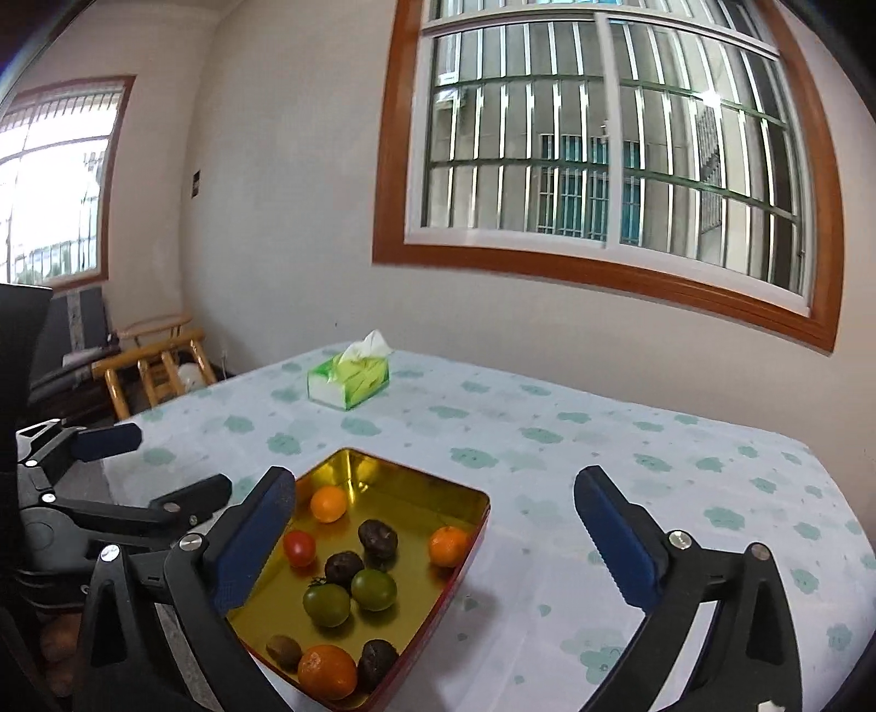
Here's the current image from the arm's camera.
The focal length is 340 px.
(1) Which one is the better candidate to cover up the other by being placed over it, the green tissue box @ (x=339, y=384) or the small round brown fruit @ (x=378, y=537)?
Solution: The green tissue box
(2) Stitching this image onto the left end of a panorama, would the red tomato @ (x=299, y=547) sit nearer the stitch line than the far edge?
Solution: No
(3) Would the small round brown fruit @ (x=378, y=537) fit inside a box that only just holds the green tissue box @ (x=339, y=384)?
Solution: Yes
